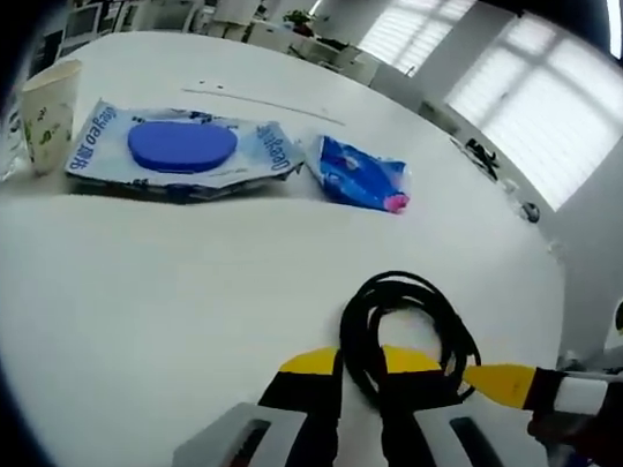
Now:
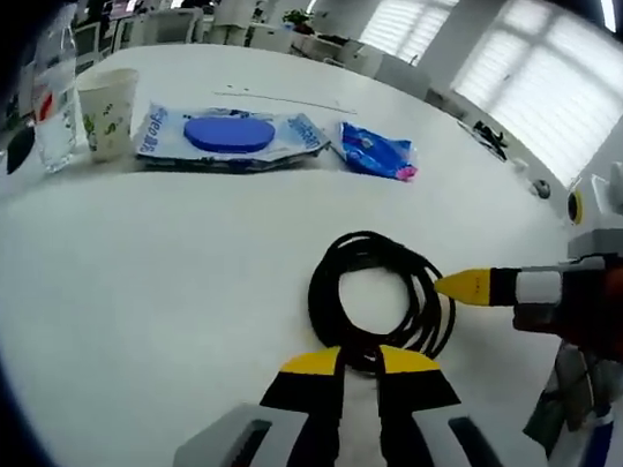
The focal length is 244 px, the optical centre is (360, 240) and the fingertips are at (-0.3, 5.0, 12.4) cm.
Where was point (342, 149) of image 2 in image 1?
[318, 171]
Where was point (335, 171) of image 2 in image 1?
[306, 199]
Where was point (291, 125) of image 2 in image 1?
[259, 135]
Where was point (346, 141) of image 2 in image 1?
[326, 160]
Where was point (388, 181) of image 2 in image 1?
[373, 213]
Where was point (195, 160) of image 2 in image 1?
[127, 183]
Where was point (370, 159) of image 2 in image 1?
[354, 185]
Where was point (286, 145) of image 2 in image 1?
[246, 165]
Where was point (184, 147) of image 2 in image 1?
[122, 162]
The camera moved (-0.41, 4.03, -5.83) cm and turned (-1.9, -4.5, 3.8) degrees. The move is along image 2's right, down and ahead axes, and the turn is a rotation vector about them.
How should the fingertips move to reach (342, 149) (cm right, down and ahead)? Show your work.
Match in image 1: (318, 171)
Lens distortion: too large to triangulate
Estimated depth ≈ 28.3 cm
Right of the camera ≈ -2.2 cm
Down from the camera ≈ -11.1 cm
Offset = (right, down, depth) - fingertips = (-2.2, -11.1, 28.3) - (-0.3, 5.0, 12.4) = (-1.9, -16.1, 15.9) cm
Between the fingers? no
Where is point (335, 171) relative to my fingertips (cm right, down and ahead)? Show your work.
Match in image 1: (306, 199)
Lens distortion: too large to triangulate
Estimated depth ≈ 27.7 cm
Right of the camera ≈ -2.9 cm
Down from the camera ≈ -8.1 cm
Offset = (right, down, depth) - fingertips = (-2.9, -8.1, 27.7) - (-0.3, 5.0, 12.4) = (-2.6, -13.1, 15.3) cm
Between the fingers? no
